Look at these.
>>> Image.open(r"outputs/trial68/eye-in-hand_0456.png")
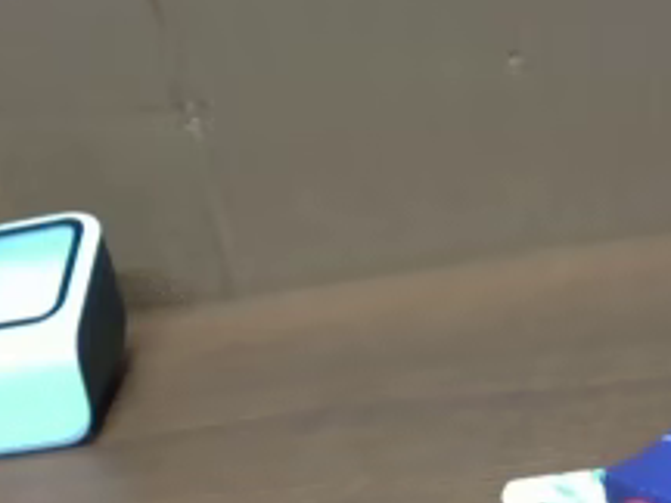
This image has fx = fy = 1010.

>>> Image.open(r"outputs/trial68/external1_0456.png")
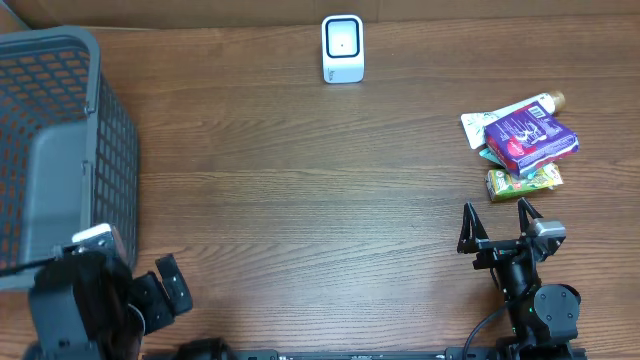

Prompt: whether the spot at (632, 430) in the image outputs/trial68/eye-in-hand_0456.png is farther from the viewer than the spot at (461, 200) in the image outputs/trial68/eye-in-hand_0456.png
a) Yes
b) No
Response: b) No

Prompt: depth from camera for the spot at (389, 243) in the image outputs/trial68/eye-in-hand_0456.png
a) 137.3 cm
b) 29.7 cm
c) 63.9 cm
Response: c) 63.9 cm

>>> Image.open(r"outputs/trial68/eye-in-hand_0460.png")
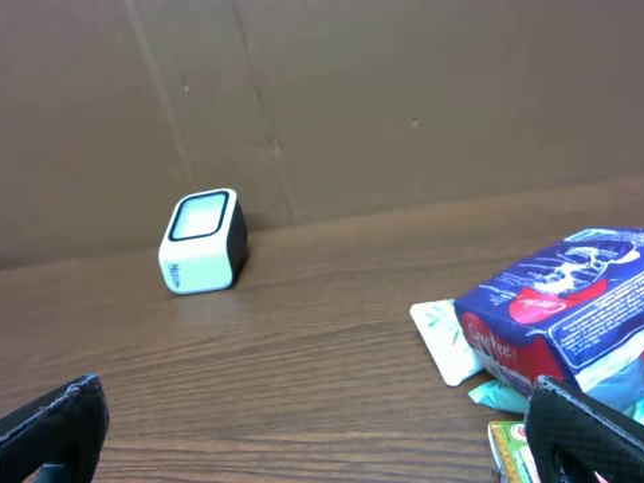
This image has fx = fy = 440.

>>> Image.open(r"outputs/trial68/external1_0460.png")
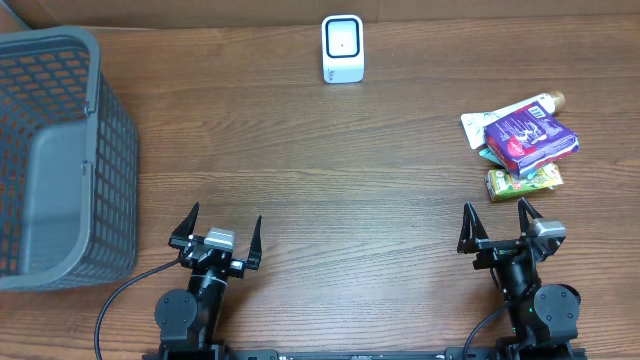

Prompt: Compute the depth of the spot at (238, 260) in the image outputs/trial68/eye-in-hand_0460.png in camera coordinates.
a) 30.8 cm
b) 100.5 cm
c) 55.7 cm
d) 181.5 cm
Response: c) 55.7 cm

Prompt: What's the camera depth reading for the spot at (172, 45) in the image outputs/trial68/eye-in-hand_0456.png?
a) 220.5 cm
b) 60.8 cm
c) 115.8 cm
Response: b) 60.8 cm

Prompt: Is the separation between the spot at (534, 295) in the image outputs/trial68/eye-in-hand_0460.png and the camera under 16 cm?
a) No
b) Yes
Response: a) No

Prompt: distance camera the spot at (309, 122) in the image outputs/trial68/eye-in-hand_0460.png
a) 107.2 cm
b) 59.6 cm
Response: b) 59.6 cm

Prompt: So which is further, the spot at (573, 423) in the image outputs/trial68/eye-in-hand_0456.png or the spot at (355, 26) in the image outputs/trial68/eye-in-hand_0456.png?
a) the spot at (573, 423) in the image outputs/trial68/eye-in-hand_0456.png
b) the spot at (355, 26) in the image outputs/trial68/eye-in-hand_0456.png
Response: b) the spot at (355, 26) in the image outputs/trial68/eye-in-hand_0456.png

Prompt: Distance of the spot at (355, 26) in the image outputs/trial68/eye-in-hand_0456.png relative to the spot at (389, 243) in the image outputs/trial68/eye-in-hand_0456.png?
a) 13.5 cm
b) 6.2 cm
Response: a) 13.5 cm

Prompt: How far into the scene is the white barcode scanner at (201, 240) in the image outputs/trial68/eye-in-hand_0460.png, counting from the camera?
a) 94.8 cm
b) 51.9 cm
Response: b) 51.9 cm

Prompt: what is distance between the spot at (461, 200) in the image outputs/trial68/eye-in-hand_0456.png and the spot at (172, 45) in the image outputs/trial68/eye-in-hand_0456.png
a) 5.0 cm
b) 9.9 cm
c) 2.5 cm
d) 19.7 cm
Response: d) 19.7 cm

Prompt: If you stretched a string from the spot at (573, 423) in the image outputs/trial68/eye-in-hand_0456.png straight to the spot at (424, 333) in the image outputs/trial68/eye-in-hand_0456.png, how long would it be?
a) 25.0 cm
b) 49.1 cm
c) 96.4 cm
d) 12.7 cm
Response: d) 12.7 cm

